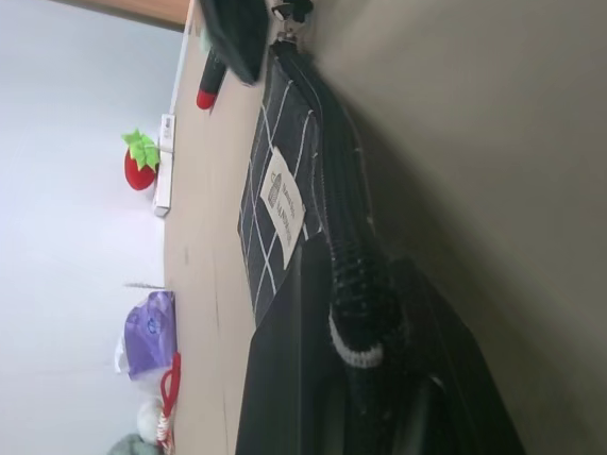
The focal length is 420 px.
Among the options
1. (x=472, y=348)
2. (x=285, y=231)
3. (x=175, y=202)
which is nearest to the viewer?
(x=472, y=348)

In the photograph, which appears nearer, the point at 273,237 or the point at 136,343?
the point at 273,237

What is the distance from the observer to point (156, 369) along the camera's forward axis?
1.873 ft

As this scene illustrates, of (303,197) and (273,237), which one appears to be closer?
(303,197)

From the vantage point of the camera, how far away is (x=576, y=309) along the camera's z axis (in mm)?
76

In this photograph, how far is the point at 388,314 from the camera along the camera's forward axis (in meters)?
0.062

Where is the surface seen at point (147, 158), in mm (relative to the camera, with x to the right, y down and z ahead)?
(-286, -126, 765)

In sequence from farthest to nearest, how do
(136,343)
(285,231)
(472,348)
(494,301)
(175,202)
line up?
(175,202) → (136,343) → (285,231) → (494,301) → (472,348)

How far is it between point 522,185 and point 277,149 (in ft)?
0.342

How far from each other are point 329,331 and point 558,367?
0.152 ft

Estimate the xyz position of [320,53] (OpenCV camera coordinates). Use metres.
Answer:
(0.008, -0.083, 0.199)

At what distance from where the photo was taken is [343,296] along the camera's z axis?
0.064 meters

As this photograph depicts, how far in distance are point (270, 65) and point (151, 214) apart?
719 mm

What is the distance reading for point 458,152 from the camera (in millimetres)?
108

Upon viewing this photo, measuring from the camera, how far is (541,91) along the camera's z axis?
0.290ft

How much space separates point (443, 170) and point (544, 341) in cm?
5.0

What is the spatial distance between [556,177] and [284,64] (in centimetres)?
12.6

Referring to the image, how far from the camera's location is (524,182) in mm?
89

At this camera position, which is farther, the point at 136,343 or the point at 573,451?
the point at 136,343

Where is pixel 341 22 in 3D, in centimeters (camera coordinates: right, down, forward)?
(1.7, -8.9, 18.1)

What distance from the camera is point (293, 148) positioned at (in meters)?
0.151

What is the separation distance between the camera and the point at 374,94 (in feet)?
0.493

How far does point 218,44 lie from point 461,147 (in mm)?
146
